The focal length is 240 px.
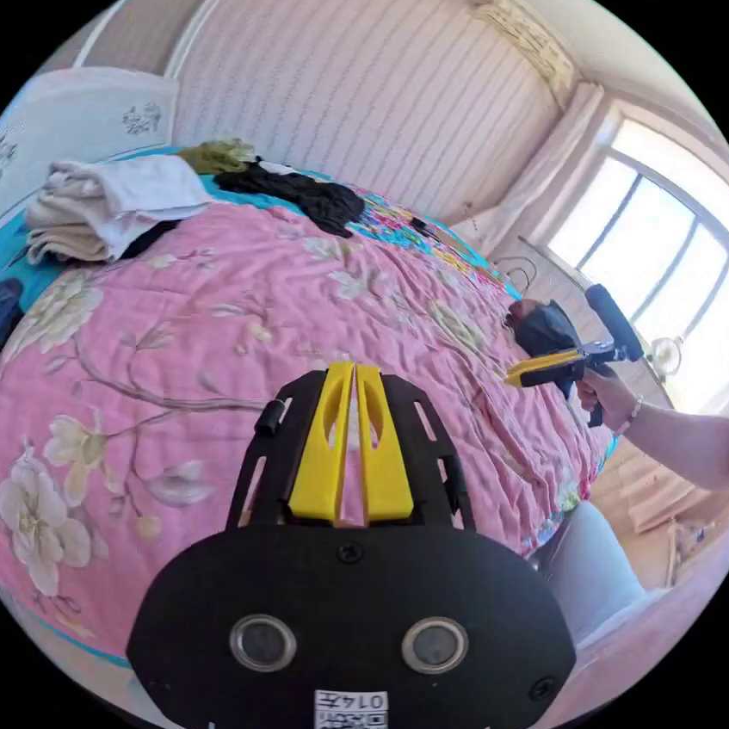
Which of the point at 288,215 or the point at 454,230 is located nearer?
the point at 288,215

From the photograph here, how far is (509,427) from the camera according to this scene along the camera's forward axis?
366 mm

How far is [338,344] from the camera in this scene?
0.321 meters

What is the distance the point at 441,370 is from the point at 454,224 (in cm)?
204.2

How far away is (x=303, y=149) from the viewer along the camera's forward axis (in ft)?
4.020

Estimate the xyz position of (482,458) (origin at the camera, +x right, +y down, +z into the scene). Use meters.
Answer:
(0.161, 0.127, 0.294)

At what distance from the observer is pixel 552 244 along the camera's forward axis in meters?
1.642

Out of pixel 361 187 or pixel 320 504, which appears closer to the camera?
pixel 320 504

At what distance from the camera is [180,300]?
25.0cm

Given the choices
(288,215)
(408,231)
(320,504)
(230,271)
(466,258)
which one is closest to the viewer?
(320,504)

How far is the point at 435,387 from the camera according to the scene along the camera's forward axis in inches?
13.99

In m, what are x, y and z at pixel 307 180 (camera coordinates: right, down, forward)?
(-0.267, -0.880, 0.942)

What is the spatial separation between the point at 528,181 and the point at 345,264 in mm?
2173

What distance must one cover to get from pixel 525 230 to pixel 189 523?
2578mm

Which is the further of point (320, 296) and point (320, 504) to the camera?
point (320, 296)

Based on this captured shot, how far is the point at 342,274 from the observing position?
1.548ft

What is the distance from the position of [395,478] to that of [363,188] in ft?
6.546

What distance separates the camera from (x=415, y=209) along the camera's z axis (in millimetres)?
1773

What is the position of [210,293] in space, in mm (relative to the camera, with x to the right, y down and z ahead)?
(-205, -94, 276)

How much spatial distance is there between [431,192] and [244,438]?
7.220 ft

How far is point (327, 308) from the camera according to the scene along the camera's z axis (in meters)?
0.369

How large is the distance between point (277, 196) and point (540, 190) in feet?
6.854

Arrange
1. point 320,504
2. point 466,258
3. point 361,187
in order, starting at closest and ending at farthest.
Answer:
point 320,504 < point 466,258 < point 361,187
